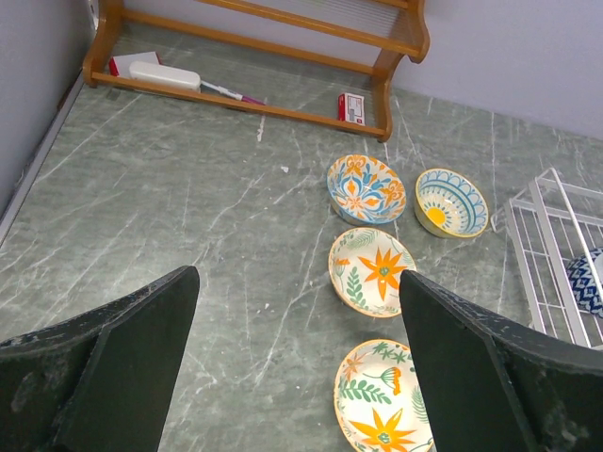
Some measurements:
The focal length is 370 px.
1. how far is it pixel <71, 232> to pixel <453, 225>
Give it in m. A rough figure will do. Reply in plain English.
In the real scene, pixel <71, 232> and pixel <453, 225> are separated by 0.54 meters, point to point.
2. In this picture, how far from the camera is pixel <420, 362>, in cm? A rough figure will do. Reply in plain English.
Pixel <420, 362> sits 12 centimeters from the camera.
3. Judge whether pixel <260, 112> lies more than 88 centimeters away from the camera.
no
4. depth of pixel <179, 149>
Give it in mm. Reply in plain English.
Measured from the camera, pixel <179, 149> is 544 millimeters away.
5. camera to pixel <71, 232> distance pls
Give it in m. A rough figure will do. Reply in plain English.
In this image, the depth of pixel <71, 232> is roughly 0.44 meters.
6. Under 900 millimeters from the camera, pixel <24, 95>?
yes
